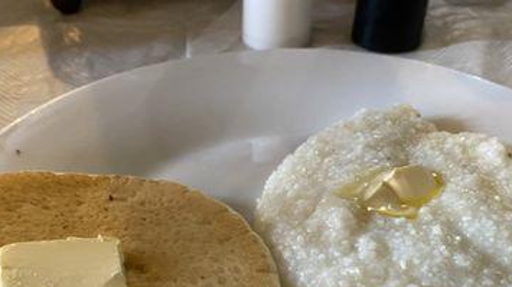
[INFO] the melted butter seen at (394, 191) longest dimension: 1.3 in.
